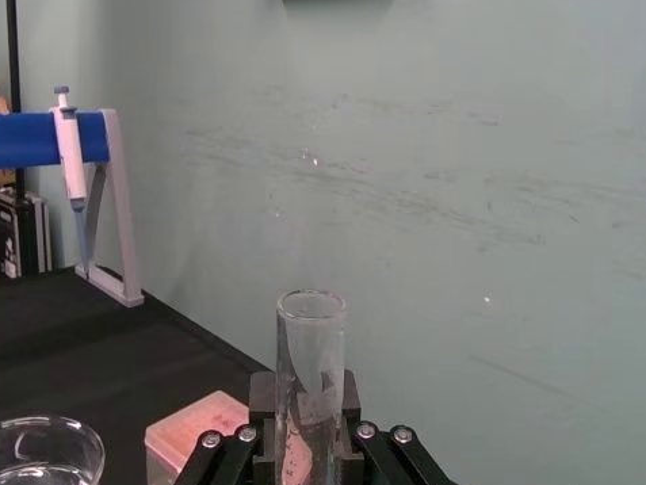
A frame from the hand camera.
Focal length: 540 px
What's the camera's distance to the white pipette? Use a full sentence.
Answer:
The white pipette is at a depth of 683 mm.
